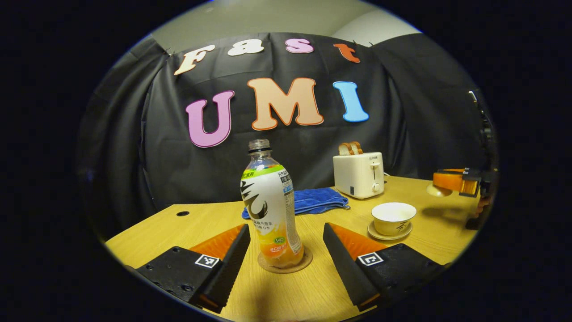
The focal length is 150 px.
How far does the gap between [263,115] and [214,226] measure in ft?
1.79

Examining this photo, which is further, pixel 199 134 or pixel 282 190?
pixel 199 134

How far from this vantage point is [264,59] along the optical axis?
0.61 m

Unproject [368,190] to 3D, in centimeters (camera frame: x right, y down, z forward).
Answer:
(25.1, 9.5, 39.4)

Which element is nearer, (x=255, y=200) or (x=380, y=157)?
(x=255, y=200)

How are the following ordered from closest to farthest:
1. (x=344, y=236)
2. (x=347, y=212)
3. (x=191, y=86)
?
(x=344, y=236)
(x=347, y=212)
(x=191, y=86)

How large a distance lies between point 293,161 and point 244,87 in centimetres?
49.3

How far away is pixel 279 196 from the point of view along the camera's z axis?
0.435 ft

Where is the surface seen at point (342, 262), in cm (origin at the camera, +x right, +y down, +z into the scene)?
(4.0, 8.1, 7.6)

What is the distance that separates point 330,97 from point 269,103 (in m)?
0.35

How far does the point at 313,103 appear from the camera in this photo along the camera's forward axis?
673 mm

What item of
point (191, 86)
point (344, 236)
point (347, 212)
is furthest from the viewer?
point (191, 86)

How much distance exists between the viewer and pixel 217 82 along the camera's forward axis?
0.57 m

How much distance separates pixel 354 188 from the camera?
0.42m

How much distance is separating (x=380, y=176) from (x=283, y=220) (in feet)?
1.31

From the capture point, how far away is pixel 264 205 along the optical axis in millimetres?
129

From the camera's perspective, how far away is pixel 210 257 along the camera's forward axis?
0.06m

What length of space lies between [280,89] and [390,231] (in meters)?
0.75

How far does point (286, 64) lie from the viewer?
633 mm

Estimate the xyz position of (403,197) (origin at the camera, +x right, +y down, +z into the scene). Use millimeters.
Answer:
(376, 121, 344)

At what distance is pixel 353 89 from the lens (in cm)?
72.0

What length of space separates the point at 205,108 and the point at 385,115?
1.03m

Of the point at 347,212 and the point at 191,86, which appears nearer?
the point at 347,212
